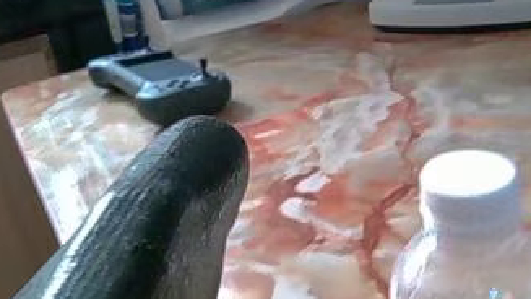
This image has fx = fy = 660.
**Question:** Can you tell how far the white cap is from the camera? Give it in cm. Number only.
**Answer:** 18.7

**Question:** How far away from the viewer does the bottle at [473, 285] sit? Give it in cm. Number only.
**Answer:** 19.1

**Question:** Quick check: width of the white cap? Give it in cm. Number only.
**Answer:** 2.8

